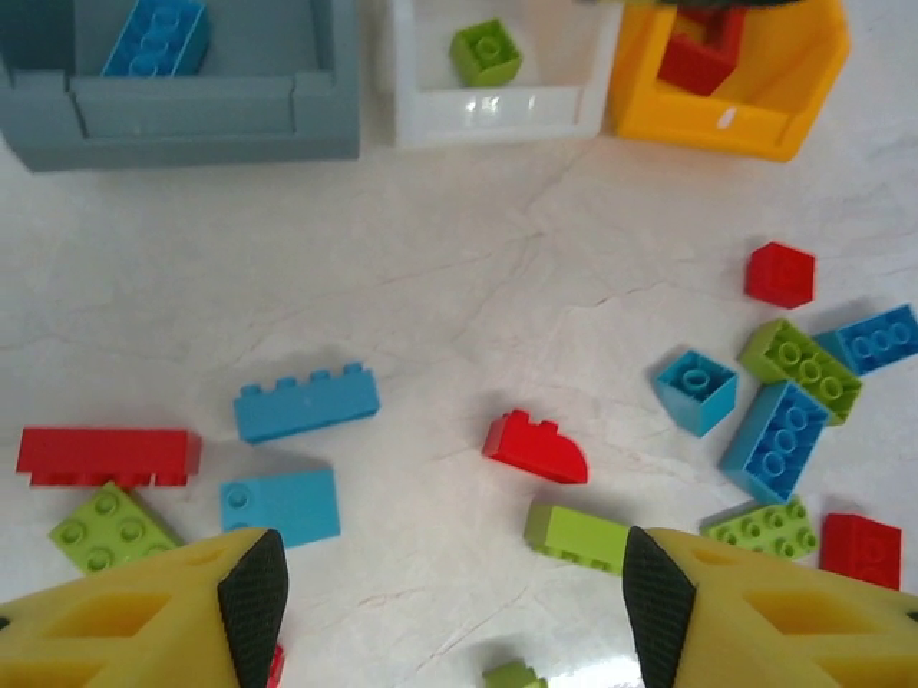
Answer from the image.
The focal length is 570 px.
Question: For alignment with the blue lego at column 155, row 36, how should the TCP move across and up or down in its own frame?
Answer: Left 6.0 inches, up 3.5 inches.

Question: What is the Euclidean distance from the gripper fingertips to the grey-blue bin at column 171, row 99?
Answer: 9.7 inches.

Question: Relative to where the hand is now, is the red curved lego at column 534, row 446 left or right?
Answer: Right.

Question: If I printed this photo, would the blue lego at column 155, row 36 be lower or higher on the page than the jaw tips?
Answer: Higher.

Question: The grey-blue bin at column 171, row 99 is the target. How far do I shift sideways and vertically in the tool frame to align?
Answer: Left 4.9 inches, up 2.4 inches.

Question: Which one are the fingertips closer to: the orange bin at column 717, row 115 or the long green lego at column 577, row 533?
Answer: The long green lego.

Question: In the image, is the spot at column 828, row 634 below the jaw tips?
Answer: Yes.

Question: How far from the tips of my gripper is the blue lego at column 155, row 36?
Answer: 12.5 inches.

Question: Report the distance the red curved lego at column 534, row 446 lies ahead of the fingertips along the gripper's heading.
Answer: 6.1 inches.

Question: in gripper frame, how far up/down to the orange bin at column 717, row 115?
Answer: Up 2.0 inches.

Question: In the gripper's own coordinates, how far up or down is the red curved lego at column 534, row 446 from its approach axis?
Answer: Down 3.6 inches.

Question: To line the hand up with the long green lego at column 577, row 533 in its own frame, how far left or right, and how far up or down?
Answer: Right 2.3 inches, down 4.9 inches.

